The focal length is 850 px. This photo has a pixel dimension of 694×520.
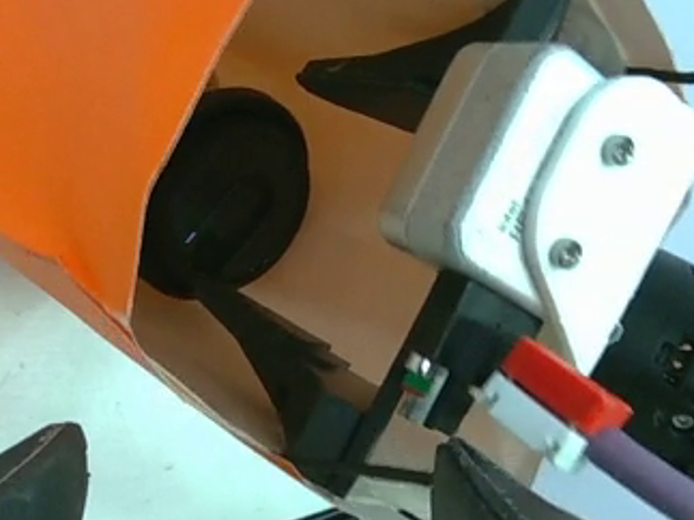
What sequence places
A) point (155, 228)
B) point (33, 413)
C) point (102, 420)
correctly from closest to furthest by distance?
point (155, 228), point (33, 413), point (102, 420)

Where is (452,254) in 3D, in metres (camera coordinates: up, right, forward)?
(0.001, 0.018, 0.146)

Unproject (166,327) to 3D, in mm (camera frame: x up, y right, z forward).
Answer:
(-25, -67, 307)

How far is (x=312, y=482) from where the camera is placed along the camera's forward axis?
0.204m

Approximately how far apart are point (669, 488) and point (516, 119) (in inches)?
2.58

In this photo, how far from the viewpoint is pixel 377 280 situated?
1.089ft

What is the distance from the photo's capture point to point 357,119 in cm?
34.7

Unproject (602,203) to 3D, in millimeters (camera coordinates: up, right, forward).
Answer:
(9, 44, 150)

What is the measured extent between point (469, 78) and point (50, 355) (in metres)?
0.312

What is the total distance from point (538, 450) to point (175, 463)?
0.380 m

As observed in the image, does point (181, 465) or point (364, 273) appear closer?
point (364, 273)

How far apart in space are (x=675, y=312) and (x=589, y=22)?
0.075 metres

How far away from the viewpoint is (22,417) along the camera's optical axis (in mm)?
395

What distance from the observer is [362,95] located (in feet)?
0.936

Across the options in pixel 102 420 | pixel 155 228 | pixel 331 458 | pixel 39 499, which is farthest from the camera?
pixel 102 420

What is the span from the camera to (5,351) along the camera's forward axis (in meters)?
0.388

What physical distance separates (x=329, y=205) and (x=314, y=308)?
43mm

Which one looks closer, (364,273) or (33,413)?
(364,273)

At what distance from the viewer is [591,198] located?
14.9cm

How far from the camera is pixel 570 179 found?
146 mm

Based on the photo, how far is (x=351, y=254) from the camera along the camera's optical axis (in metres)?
0.342

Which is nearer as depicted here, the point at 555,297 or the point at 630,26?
the point at 555,297

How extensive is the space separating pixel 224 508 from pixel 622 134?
0.431m
